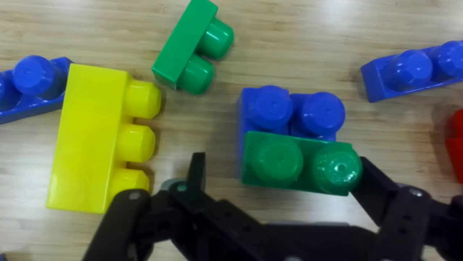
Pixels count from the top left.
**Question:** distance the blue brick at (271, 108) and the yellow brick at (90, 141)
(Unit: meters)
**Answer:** 0.118 meters

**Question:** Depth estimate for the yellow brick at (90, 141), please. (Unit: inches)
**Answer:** 6.8 inches from the camera.

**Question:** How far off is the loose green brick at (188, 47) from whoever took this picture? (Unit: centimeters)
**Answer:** 18.0 centimeters from the camera.

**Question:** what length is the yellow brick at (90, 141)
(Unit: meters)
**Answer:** I'd say 0.094 meters.

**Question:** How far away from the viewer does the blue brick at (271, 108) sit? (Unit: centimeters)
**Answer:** It's 15.2 centimeters away.

